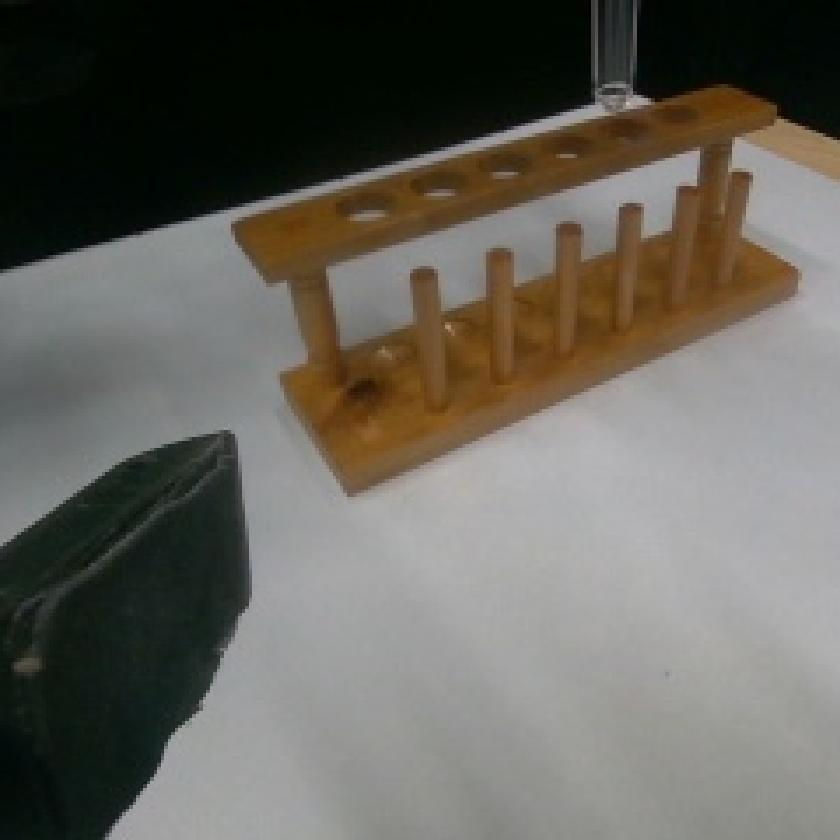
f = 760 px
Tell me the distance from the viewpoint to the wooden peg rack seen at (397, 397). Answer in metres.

0.305

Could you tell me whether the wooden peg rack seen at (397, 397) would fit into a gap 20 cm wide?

yes

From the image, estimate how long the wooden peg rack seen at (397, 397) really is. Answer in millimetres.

196

